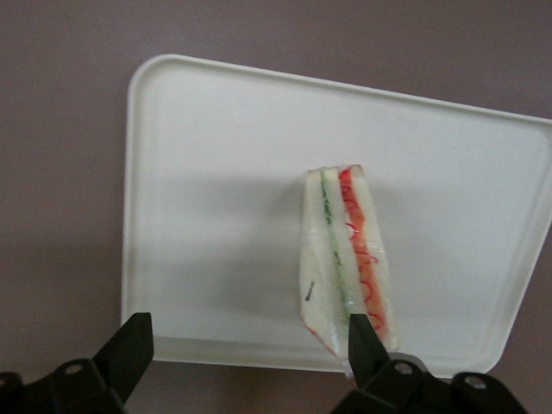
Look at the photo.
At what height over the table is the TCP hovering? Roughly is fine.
140 mm

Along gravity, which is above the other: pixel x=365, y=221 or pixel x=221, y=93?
pixel x=365, y=221

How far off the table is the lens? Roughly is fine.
284 mm

